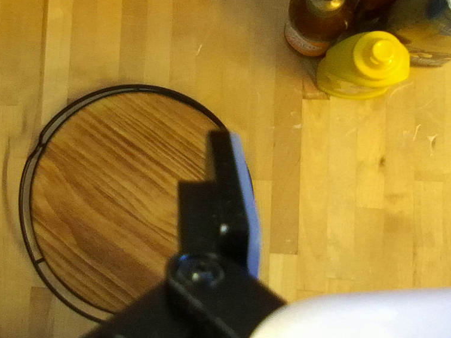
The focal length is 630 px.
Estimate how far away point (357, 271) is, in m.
0.634
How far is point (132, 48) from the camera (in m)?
0.688
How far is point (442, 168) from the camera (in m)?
0.630
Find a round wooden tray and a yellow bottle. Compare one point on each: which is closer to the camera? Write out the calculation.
Round wooden tray: at (121, 147), depth ≈ 65.4 cm
Yellow bottle: at (364, 64), depth ≈ 51.7 cm
Compare the depths: 51.7 < 65.4
Answer: yellow bottle
